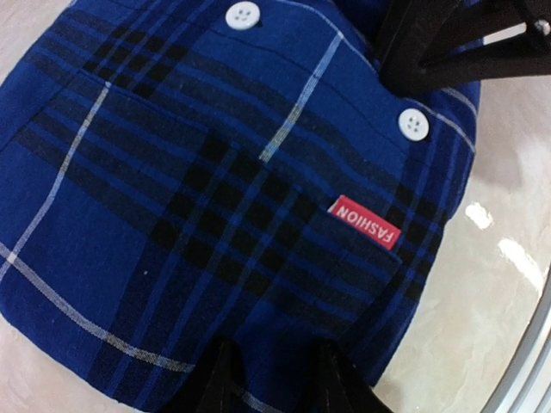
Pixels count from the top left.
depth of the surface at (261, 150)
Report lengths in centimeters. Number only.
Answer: 8.9
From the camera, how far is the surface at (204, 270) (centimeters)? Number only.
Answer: 8.6
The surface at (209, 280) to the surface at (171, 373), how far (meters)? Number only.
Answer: 0.037
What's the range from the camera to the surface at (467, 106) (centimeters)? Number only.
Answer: 10.0
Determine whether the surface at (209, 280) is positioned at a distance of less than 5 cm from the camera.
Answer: No
